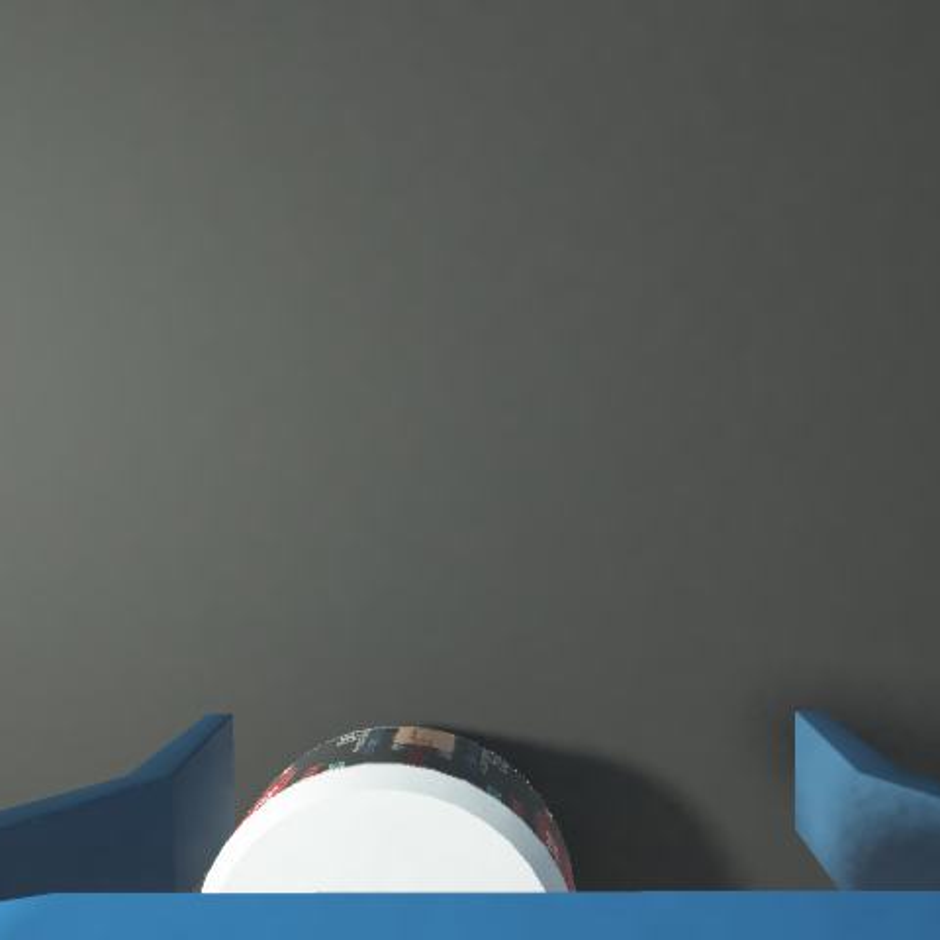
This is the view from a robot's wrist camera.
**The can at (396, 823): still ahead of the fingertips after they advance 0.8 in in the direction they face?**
Yes.

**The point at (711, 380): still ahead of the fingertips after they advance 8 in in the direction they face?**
No.

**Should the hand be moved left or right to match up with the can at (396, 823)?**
Pretty sure it's left.

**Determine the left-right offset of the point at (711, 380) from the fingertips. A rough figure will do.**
Estimate: 0.05 m to the right.

